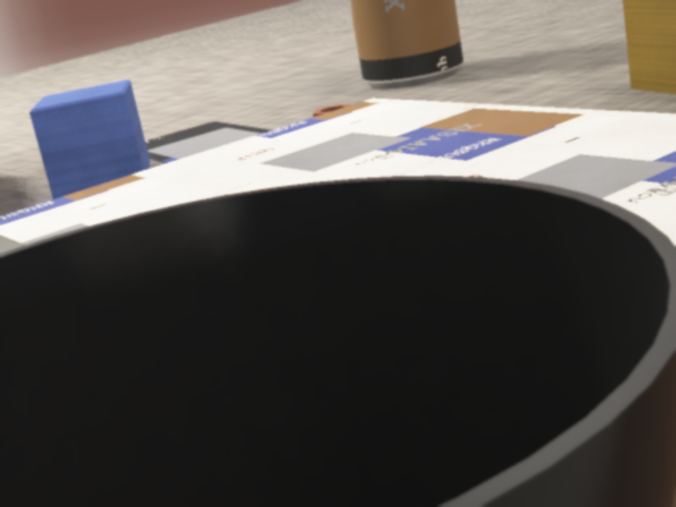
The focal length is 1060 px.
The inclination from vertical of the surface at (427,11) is 0°.
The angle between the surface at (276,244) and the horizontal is 83°.
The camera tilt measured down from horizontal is 18°.
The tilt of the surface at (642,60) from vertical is 0°.
